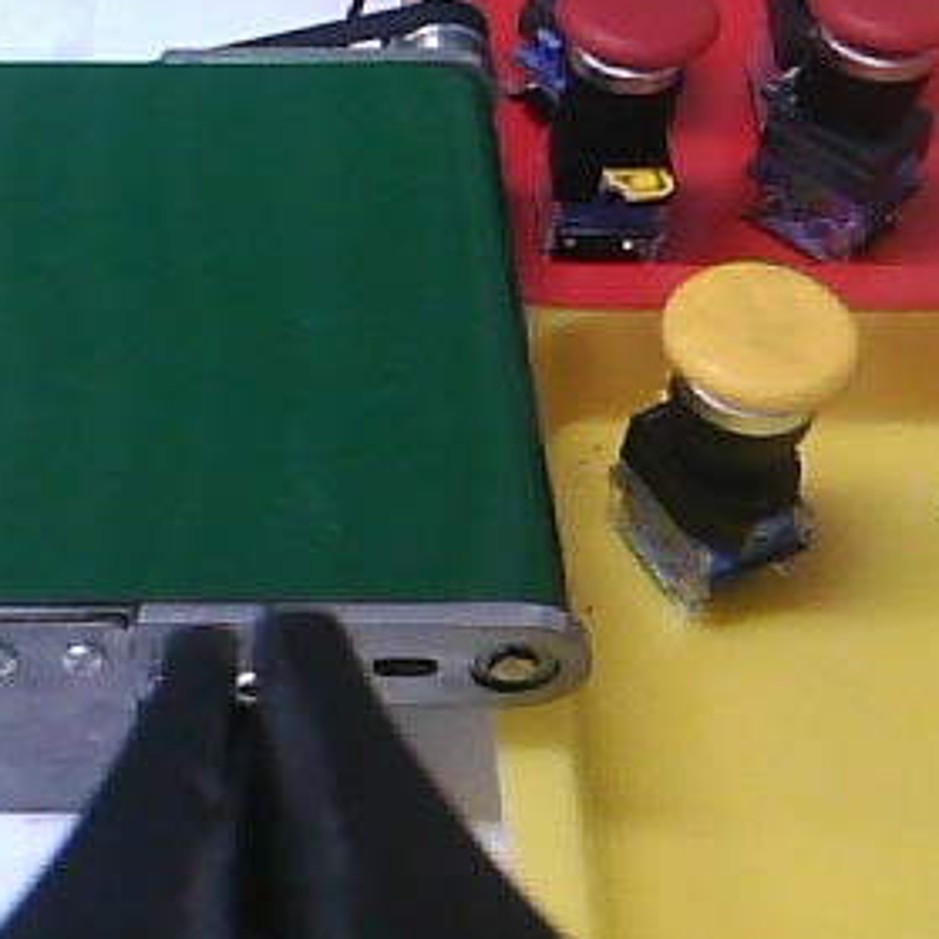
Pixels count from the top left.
Q1. Width across the yellow button at column 762, row 338, please. Report lengths in centimeters. Leave out the unit.
A1. 3.6

Q2. What is the distance between the camera and the yellow button at column 762, row 338? Report lengths in centimeters. Leave out the unit.
A2. 32.2

